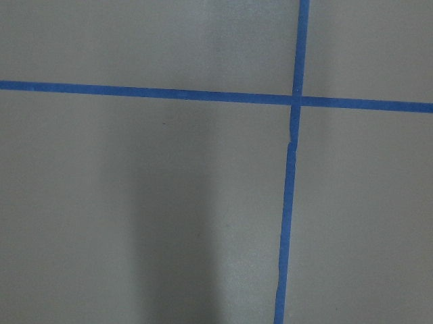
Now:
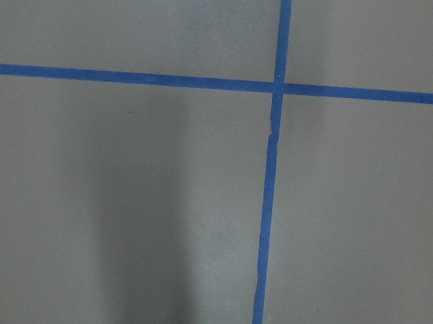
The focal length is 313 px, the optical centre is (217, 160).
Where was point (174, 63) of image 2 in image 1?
[202, 80]
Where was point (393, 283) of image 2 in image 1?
[408, 283]
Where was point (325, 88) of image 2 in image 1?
[339, 100]
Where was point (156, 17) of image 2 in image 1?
[187, 41]
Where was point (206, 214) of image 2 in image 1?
[230, 216]
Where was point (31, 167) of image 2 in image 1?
[76, 172]
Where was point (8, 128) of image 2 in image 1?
[58, 138]
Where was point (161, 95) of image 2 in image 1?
[191, 108]
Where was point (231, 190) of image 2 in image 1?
[254, 193]
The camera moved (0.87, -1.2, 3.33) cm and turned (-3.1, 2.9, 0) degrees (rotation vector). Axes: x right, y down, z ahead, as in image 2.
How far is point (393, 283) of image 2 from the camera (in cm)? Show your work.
Match in image 1: (408, 283)
Lens distortion: small
Corrected for the turn = (408, 283) rotated by (3.1, -2.9, 0) degrees = (384, 261)
Disparity in y = 261 − 283 = -22 px
Pixels from centre = 261 − 160 = 101 px
Depth = (focal length × move down − pixels from centre × move ahead) / disparity = (313 × (-1.2) − 101 × 3.33) / (-22) = (-375.6 − 336.33) / (-22) = -711.93 / (-22) = 32.4 cm
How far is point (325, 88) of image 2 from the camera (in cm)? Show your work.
Match in image 1: (339, 100)
Lens distortion: small
Corrected for the turn = (339, 100) rotated by (3.1, -2.9, 0) degrees = (322, 84)
Disparity in y = 84 − 88 = -4 px, too small to triangulate
Depth by eye ≈ 30.1 cm
